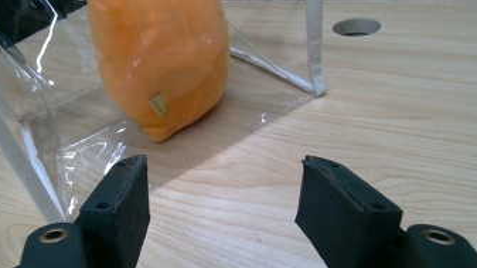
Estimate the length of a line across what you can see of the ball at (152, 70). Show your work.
True size: about 10.2 cm
Edges: (99, 70), (228, 70)
Apparent size = 228 - 99 = 129 px
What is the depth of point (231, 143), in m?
0.252
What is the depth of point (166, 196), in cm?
22.6
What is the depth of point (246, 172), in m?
0.227
